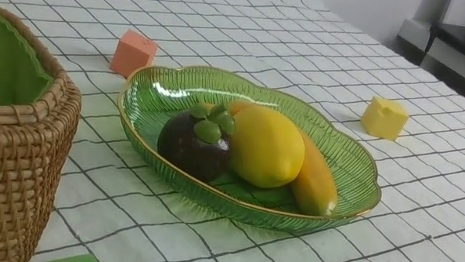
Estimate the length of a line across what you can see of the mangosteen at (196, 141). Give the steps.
True size ≈ 6.1 cm
Endpoints: (158, 138), (229, 144)
Size in pixels = √((229 − 158)² + (144 − 138)²) = 71 px
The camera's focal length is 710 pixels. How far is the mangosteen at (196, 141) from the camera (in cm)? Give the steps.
Distance from the camera = focal length × true size ÷ size in pixels = 710 × 6.1 ÷ 71 = 61.0 cm
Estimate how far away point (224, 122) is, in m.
0.611
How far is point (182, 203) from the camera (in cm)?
60.2
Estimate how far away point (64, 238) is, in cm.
51.4
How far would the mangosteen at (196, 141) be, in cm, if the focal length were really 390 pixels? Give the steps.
Distance from the camera = focal length × true size ÷ size in pixels = 390 × 6.1 ÷ 71 = 33.5 cm
